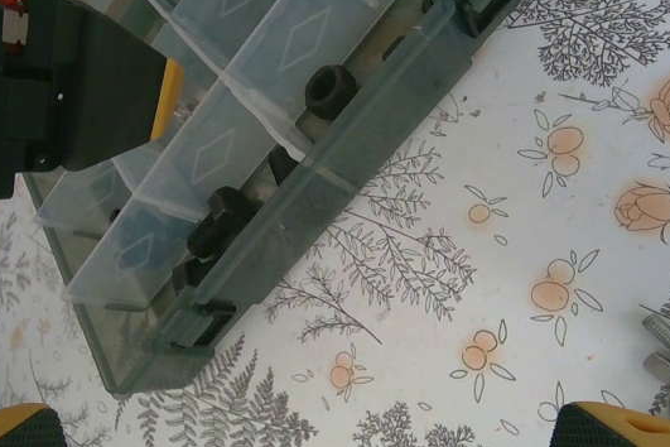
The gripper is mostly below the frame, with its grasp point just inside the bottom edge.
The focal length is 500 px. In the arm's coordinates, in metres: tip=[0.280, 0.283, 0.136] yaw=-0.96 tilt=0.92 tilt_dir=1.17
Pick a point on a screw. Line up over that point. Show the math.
Screw: pixel (654, 323)
Going straight down, the gripper lands at: (488, 408)
Error right in the picture ≈ 0.058 m
Error up in the picture ≈ 0.027 m
Picture right, in the arm's axes = (cos(yaw), sin(yaw)) = (cos(-0.96), sin(-0.96)) = (0.574, -0.819)
Picture up, in the arm's axes = (-sin(yaw), cos(yaw)) = (0.819, 0.574)
Move = error right · picture right + error up · picture up = 0.058 · (0.574, -0.819) + 0.027 · (0.819, 0.574) = (0.055, -0.032) m
Goal = tip + move = (0.280, 0.283) + (0.055, -0.032) = (0.335, 0.251) m
Distance to move = √(0.055² + (-0.032)²) = 0.064 m
Lined up already (within 0.02 m)? 0.064 ≥ 0.02, so no
